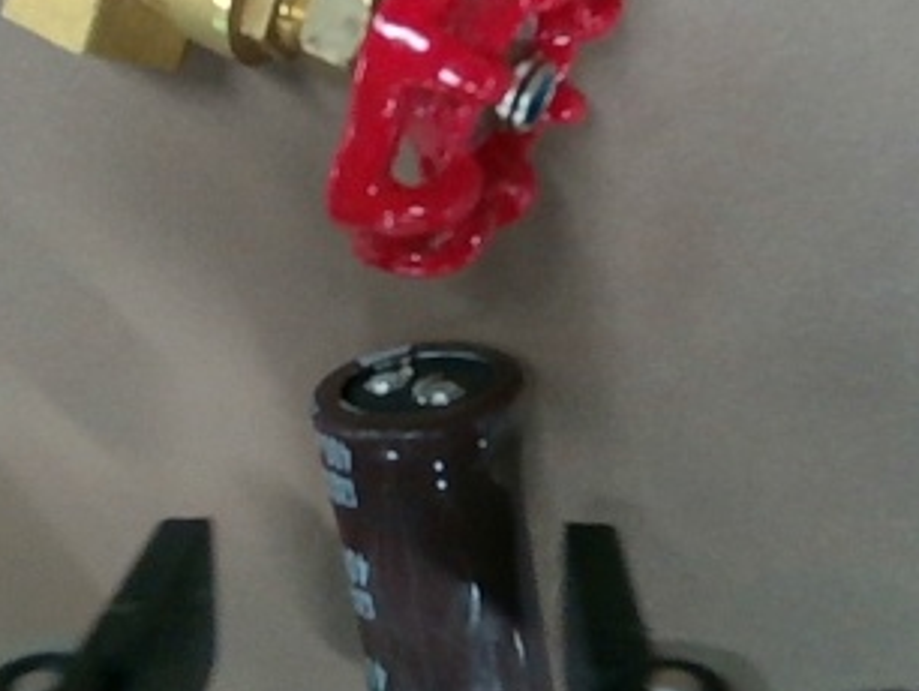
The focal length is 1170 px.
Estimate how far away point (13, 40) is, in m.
0.17
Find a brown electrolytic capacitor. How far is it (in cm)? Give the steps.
Position in the image: (418, 425)
Edge pixels: (352, 593), (534, 572)
Size in pixels = √((534 − 352)² + (593 − 572)²) = 183 px
True size ≈ 2.5 cm
Distance = focal length × true size ÷ size in pixels = 1170 × 2.5 ÷ 183 = 16.0 cm
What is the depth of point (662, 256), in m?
0.17
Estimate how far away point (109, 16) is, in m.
0.14
